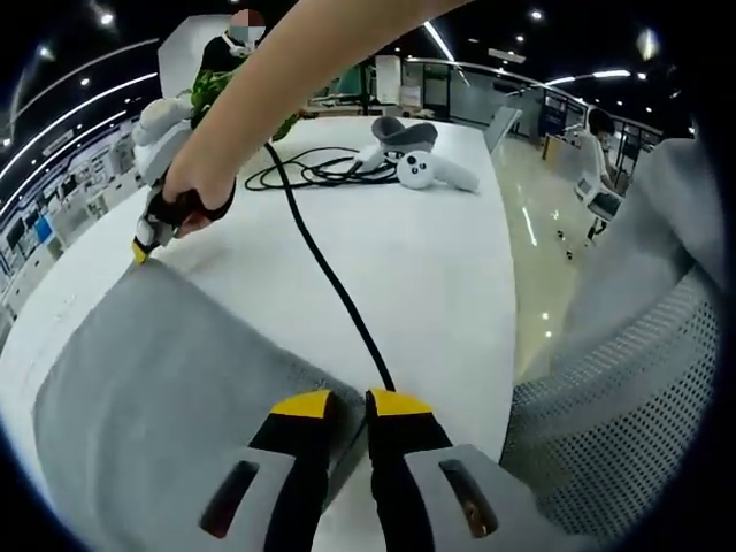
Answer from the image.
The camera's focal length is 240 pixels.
the point at (283, 152) range from camera (centimetres) = 58.9
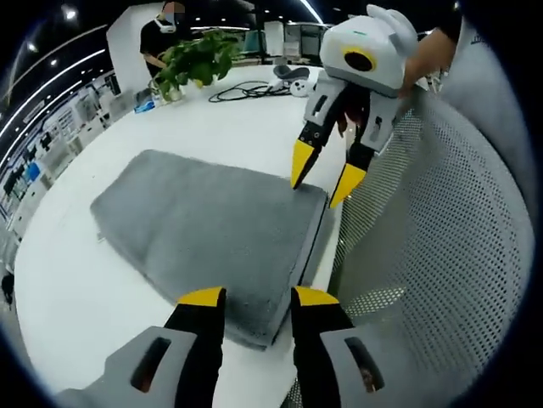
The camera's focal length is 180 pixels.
the point at (237, 201) range from camera (centimetres) = 20.4
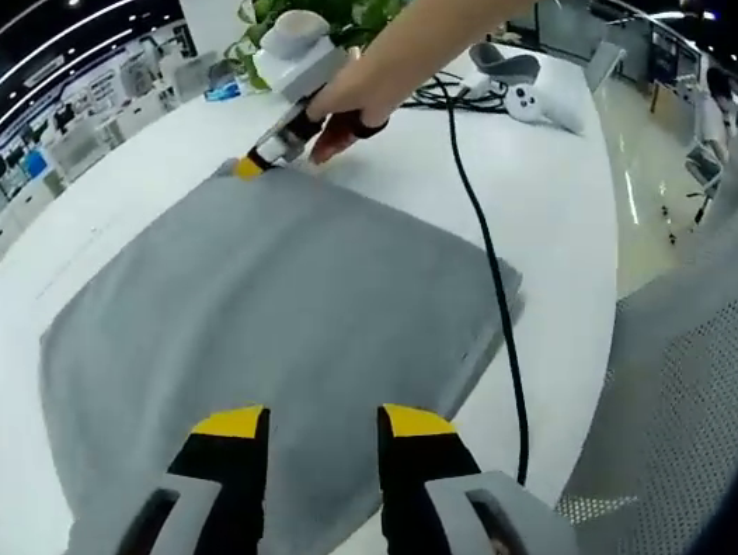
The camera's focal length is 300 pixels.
the point at (327, 387) range from camera (centimetres) = 16.2
